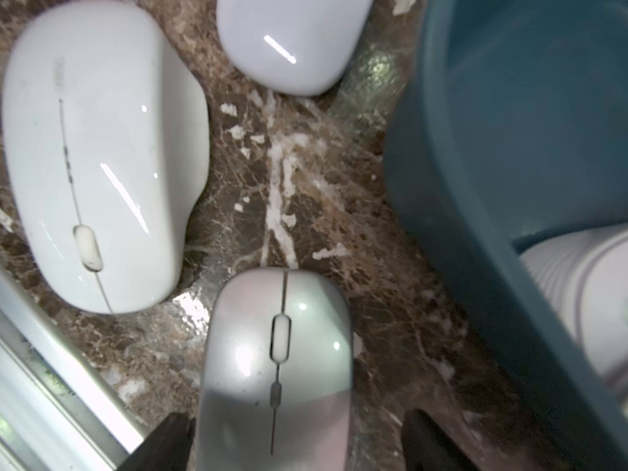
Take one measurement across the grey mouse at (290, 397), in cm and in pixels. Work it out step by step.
True size ≈ 5.4 cm
Opposite edges: (200, 393), (349, 401)
Size in pixels = √((349 − 200)² + (401 − 393)²) = 149 px
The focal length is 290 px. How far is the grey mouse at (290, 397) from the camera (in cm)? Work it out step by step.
Depth = focal length × true size / size in pixels = 290 × 5.4 / 149 = 10.5 cm
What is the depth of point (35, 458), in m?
0.13
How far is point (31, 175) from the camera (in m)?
0.10
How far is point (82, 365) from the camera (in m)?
0.13
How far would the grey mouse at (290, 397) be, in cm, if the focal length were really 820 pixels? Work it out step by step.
Depth = focal length × true size / size in pixels = 820 × 5.4 / 149 = 29.7 cm
